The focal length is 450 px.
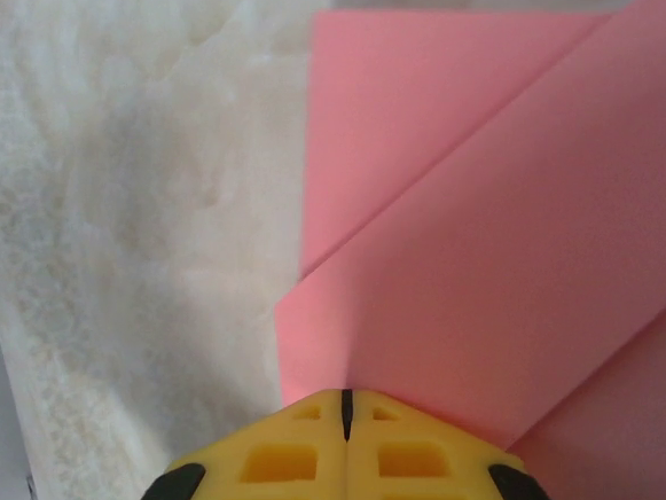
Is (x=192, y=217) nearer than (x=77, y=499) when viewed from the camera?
Yes

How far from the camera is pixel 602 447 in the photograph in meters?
0.065

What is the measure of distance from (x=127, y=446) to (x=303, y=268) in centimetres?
20.3

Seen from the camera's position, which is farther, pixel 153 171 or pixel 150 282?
pixel 150 282

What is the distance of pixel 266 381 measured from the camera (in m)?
0.133

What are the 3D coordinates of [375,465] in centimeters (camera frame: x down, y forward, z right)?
(3.1, 6.4, 0.6)

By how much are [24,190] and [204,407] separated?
0.703 feet

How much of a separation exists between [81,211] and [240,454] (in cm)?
19.1

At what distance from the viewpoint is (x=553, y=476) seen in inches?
2.79

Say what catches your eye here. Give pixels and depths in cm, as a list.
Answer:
- pink paper (495, 251): 6.8 cm

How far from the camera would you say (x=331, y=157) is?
8.9cm

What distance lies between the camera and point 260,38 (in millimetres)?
104

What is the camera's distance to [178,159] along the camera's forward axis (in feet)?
0.467

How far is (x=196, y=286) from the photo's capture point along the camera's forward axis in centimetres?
15.1

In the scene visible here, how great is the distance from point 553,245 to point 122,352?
0.211m

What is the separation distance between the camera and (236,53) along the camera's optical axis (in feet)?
0.365

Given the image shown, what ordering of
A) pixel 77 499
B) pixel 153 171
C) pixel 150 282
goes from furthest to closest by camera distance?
pixel 77 499 → pixel 150 282 → pixel 153 171

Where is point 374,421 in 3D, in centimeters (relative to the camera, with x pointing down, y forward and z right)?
(2.9, 7.7, 0.7)
